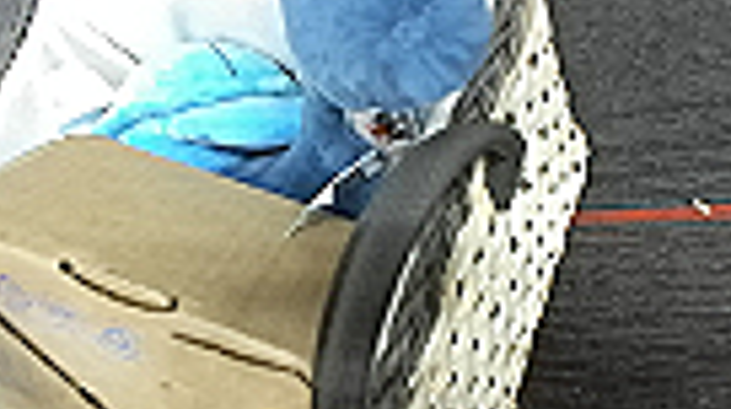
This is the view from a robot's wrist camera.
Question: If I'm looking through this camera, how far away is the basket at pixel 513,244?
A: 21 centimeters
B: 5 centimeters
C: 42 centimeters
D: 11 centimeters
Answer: A: 21 centimeters

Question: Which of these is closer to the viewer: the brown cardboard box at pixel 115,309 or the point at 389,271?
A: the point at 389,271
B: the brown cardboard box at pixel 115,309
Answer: A: the point at 389,271

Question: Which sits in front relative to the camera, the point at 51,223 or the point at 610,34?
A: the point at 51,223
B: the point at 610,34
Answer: A: the point at 51,223

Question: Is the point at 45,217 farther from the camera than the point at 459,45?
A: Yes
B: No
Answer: A: Yes

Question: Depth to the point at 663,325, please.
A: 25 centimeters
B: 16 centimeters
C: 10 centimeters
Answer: A: 25 centimeters

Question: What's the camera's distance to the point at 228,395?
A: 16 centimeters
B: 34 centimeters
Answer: A: 16 centimeters

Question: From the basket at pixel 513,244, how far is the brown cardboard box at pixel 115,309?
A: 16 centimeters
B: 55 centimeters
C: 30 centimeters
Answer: A: 16 centimeters

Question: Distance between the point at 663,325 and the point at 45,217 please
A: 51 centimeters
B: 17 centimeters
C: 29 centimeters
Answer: C: 29 centimeters

